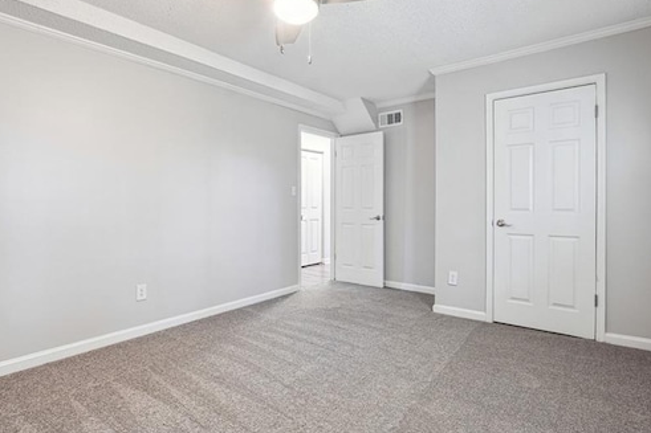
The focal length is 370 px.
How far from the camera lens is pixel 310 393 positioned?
2.14m

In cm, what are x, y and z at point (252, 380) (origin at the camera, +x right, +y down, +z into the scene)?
(-45, 102, 230)

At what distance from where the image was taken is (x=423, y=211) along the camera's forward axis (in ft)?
15.1

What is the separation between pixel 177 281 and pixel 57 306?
3.01 ft

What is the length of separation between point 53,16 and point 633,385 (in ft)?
13.9

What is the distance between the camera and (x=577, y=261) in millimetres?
2991

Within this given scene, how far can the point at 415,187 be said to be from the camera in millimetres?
4657

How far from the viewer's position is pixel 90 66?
278cm

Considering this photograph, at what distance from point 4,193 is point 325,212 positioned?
5357 millimetres

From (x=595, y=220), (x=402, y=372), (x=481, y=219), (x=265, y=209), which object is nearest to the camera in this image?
(x=402, y=372)

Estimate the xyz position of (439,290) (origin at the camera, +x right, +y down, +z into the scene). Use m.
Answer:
(1.14, 0.74, 3.70)

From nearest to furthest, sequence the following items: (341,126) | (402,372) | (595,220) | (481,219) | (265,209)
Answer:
(402,372) → (595,220) → (481,219) → (265,209) → (341,126)

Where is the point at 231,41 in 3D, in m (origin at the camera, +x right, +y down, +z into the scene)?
(-0.76, -1.41, 3.01)

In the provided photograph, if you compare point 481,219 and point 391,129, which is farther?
point 391,129

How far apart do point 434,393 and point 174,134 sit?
2.91 metres

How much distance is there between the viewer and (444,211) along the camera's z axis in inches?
144

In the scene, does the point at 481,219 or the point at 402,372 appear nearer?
the point at 402,372

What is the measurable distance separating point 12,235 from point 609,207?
167 inches

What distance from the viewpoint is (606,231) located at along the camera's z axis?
113 inches

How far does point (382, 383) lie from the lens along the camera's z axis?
226 centimetres

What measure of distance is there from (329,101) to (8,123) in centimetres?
313

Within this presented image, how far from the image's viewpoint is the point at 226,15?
2585mm
